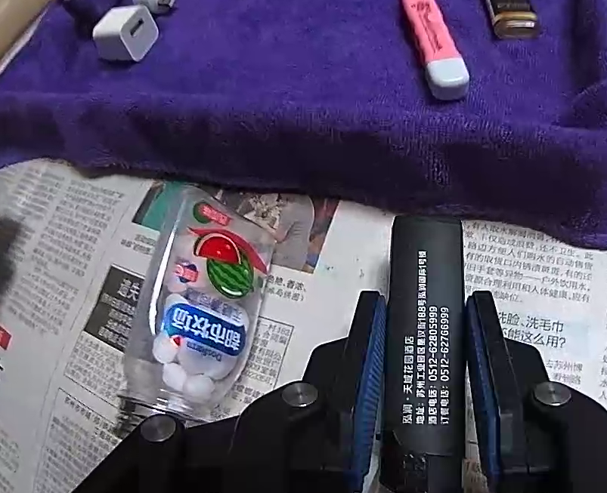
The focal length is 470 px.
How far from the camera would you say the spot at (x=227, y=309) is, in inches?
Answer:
The depth is 5.5 in.
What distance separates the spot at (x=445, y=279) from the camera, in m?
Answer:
Roughly 0.120 m from the viewpoint.
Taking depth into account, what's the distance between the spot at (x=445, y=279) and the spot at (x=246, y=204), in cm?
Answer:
Approximately 9.0 cm.
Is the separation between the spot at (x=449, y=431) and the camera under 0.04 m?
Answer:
nope
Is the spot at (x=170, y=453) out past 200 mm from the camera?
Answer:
nope
